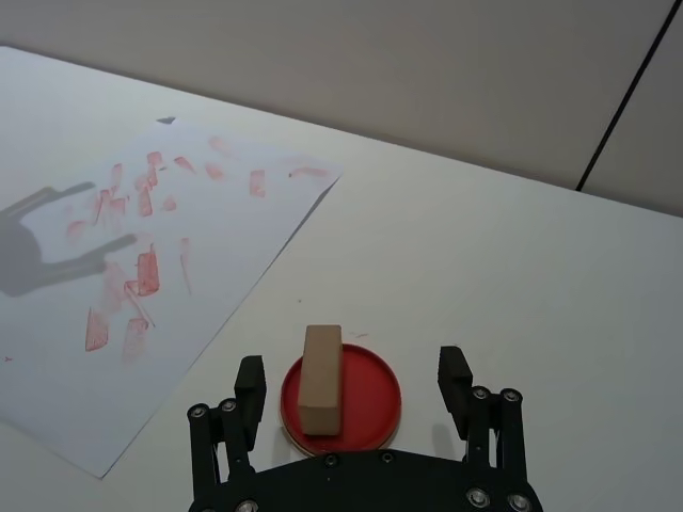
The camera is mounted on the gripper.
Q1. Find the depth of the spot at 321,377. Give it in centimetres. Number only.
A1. 21.0

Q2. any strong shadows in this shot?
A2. Yes, there's a clear gripper-shaped shadow on the left side.

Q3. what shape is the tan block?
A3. Rectangular block

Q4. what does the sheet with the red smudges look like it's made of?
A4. It looks like plain white paper.

